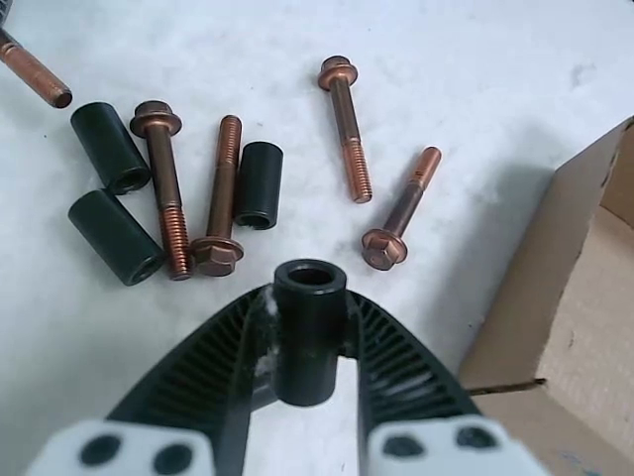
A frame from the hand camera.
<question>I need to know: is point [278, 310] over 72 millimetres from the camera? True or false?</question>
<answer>True.</answer>
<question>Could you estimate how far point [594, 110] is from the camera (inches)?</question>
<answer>11.4 inches.</answer>
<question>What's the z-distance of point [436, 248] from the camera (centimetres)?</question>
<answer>21.5 centimetres.</answer>
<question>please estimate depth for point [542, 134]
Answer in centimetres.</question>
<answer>26.8 centimetres.</answer>
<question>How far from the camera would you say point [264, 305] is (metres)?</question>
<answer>0.116 metres.</answer>
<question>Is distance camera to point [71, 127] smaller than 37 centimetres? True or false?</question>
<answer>True.</answer>
